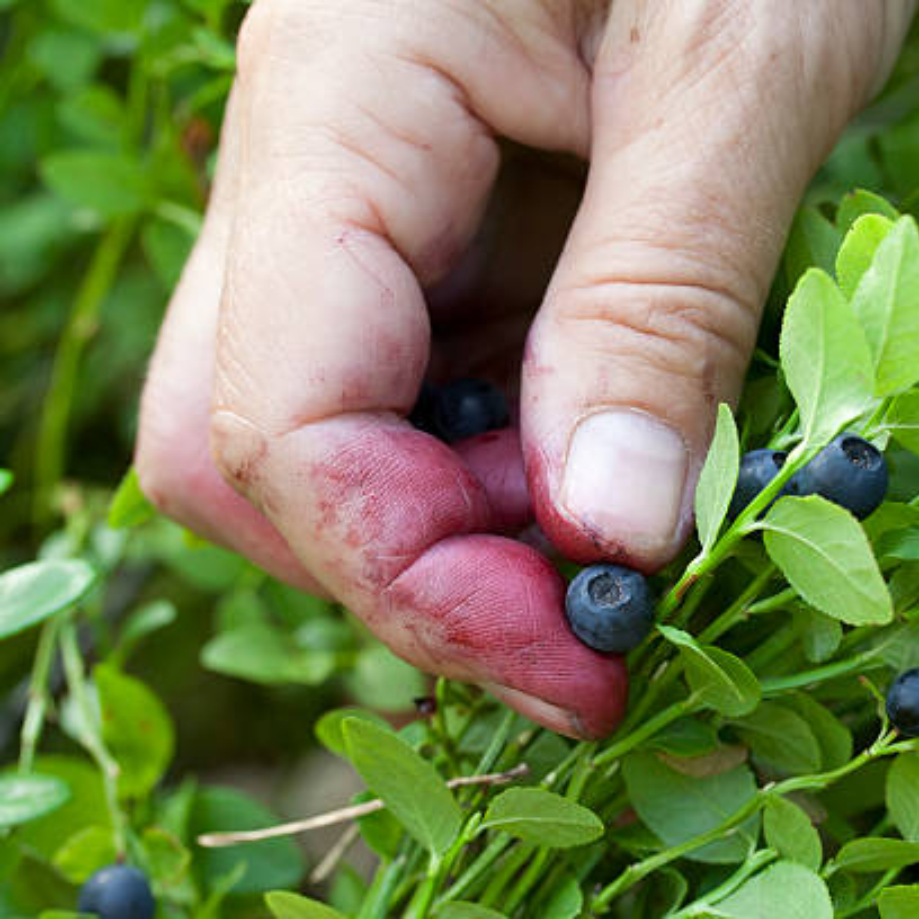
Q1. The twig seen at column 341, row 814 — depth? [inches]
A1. 9.1

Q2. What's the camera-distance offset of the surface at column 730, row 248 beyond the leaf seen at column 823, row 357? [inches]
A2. 2.0

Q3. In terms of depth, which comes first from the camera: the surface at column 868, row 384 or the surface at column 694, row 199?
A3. surface at column 868, row 384

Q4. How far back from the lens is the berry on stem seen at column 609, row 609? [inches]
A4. 8.6

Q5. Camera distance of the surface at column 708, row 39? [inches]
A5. 9.7

